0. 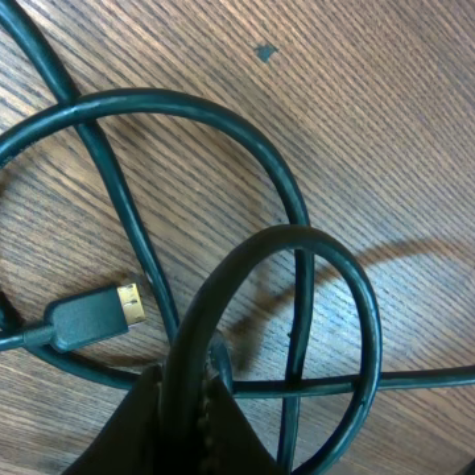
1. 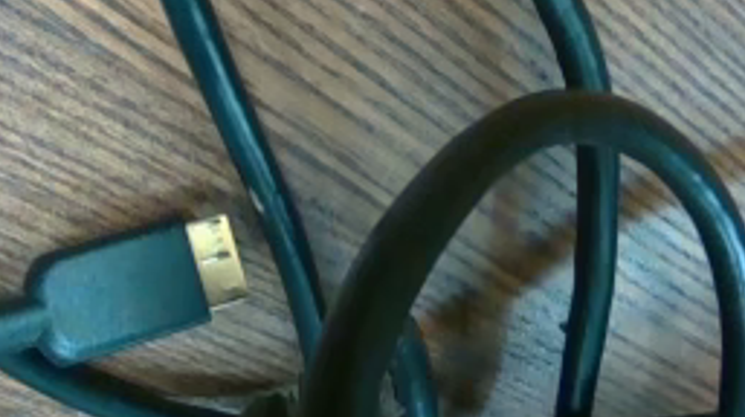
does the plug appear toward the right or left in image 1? left
